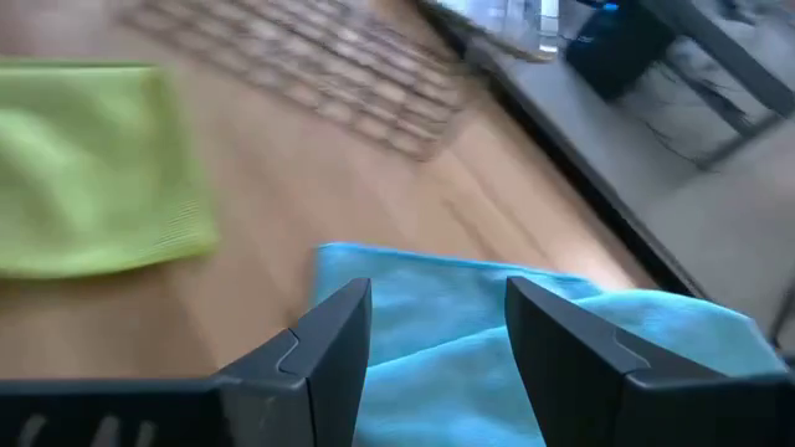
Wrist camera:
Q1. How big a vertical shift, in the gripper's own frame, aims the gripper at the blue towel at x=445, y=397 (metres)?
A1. down by 0.100

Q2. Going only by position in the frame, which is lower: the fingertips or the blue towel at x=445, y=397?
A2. the blue towel at x=445, y=397

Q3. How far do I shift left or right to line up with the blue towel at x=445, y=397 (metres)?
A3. right by 0.011

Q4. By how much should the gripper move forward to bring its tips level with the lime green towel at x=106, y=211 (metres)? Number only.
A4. 0.096

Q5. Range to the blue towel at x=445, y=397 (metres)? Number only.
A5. 0.206

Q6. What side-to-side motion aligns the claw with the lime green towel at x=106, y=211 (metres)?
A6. left by 0.161

